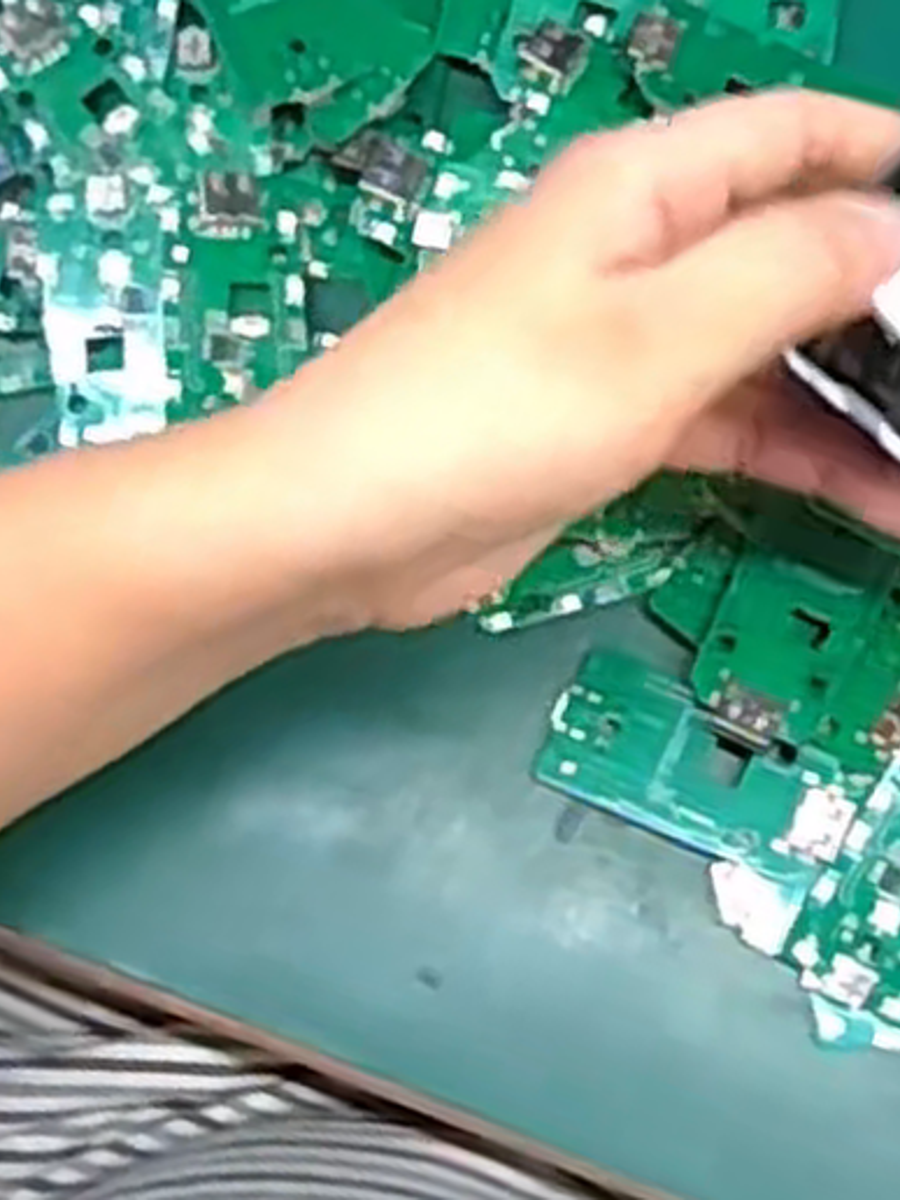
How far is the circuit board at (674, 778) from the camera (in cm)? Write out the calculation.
Endpoints: (554, 702), (836, 852)
Real span ≈ 6.7 cm
Span in the image = √((836 − 554)² + (852 − 702)²) = 319 px
Focal length ≈ 1710 px
Depth = focal length × real span / span in the image = 1710 × 6.7 / 319 = 35.9 cm
